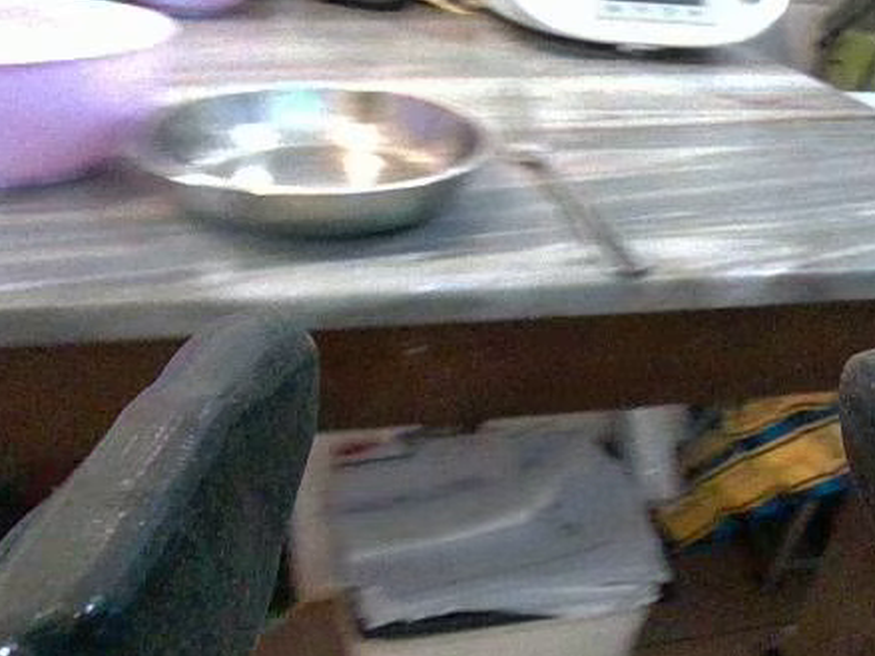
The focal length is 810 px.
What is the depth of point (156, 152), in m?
0.329
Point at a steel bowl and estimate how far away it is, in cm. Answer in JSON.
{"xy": [313, 152], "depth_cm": 38.8}
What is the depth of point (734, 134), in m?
0.515
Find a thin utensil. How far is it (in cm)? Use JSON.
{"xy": [577, 210], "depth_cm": 38.5}
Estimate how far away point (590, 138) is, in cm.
48.1
